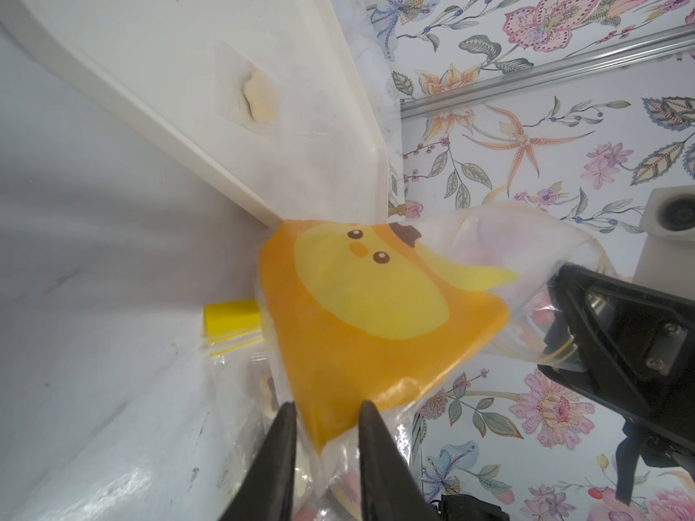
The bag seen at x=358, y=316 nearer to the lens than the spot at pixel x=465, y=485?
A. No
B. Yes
B
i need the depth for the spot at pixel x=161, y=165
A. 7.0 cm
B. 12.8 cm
B
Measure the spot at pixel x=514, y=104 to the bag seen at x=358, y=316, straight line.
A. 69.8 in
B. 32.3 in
B
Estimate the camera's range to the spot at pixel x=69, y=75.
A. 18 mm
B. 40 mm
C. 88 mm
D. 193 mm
C
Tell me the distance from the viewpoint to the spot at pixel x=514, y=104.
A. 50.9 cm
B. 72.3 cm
B
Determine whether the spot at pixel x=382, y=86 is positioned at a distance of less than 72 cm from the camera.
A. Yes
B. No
A
